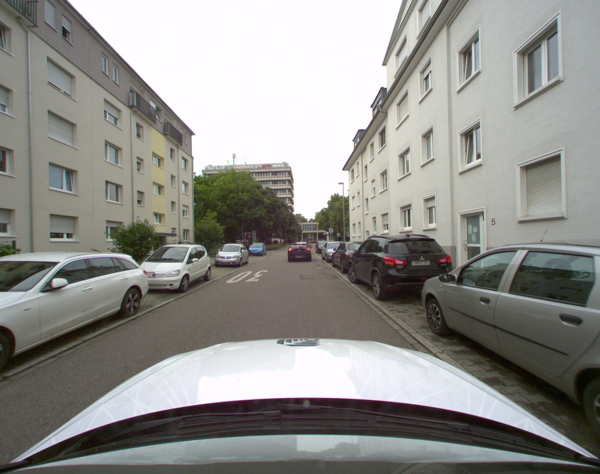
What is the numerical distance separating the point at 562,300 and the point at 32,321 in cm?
611

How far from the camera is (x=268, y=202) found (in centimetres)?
4748

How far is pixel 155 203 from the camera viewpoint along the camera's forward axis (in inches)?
930

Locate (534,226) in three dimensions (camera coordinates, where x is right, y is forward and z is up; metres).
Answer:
(6.04, 6.85, 0.27)

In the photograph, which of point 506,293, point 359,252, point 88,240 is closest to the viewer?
point 506,293

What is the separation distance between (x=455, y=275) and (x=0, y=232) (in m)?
19.0

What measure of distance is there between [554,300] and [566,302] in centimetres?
9

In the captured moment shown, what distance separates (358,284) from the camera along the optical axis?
907 cm

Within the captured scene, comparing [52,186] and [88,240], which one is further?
[88,240]

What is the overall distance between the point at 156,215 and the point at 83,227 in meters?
9.64

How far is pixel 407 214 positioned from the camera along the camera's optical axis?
49.8 feet

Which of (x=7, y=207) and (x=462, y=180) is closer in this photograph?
(x=462, y=180)

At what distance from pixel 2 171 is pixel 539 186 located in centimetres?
2056

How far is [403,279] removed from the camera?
6.00m

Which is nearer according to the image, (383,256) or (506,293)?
(506,293)

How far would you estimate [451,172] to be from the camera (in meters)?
10.5

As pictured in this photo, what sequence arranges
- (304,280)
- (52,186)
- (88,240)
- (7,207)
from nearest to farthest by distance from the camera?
(304,280), (7,207), (52,186), (88,240)

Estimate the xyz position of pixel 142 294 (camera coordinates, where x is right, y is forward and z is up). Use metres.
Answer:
(-3.83, 6.21, -1.38)

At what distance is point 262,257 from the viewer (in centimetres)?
2771

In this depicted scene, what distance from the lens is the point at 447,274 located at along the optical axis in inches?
143

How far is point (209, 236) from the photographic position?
2876 cm

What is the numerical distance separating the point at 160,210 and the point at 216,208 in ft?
98.3

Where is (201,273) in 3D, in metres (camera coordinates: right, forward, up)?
(-4.00, 10.43, -1.45)
